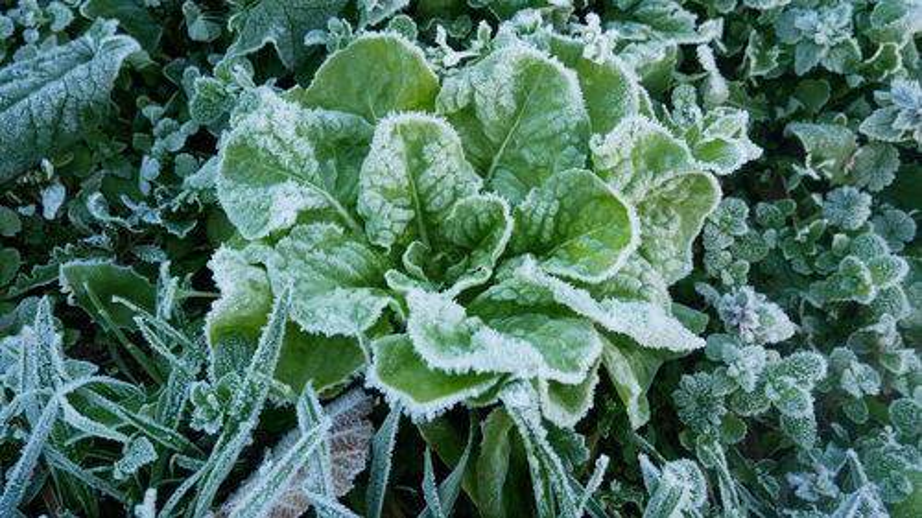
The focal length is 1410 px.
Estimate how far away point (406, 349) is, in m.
0.643
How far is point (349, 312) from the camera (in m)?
0.660
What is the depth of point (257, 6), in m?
0.805
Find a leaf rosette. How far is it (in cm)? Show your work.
Location: (463, 225)
Endpoints: (224, 207), (692, 240)
Size in the image = sqrt((692 - 224)^2 + (240 - 207)^2) = 469 px
Actual size ≈ 23.0 cm
Depth = focal length * actual size / size in the image = 1410 * 23.0 / 469 = 69.1 cm
